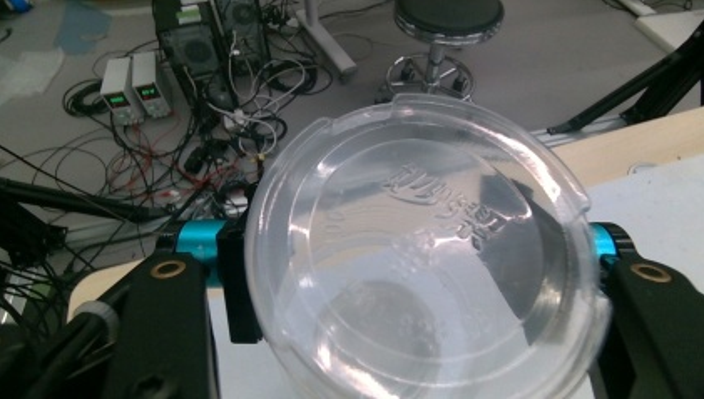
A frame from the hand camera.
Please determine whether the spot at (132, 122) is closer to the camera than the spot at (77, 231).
no
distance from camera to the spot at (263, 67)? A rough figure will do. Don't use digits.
one hundred fifty-two centimetres
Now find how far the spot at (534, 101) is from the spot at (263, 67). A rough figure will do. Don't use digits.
one hundred thirteen centimetres
